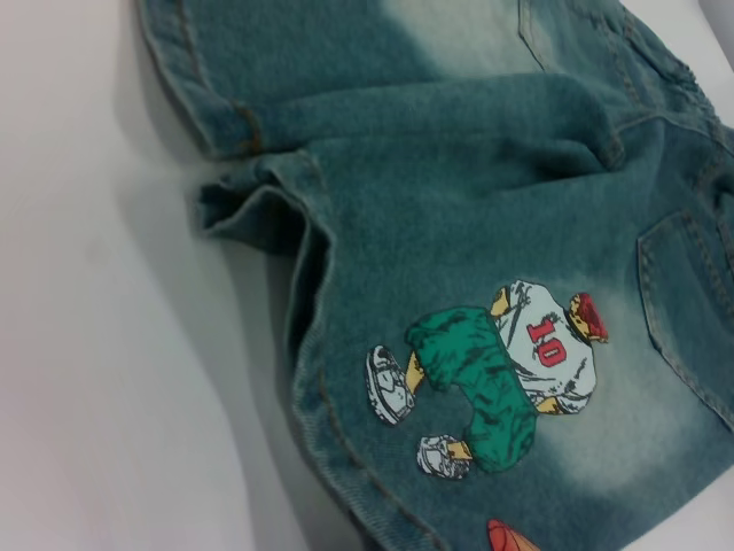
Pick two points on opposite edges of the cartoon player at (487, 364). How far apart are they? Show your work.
Physical span ~ 5.7 cm
Edges: (459, 308), (529, 449)
Apparent span = sqrt((529 - 459)**2 + (449 - 308)**2) = 157 px
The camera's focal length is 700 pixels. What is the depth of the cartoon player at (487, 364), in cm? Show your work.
Depth = focal length * physical span / apparent span = 700 * 5.7 / 157 = 25.4 cm
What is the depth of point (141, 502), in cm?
15.8
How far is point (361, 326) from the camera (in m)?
0.219
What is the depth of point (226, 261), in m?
0.200
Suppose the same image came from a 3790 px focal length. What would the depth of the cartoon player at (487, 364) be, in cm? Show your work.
Depth = focal length * physical span / apparent span = 3790 * 5.7 / 157 = 137.6 cm
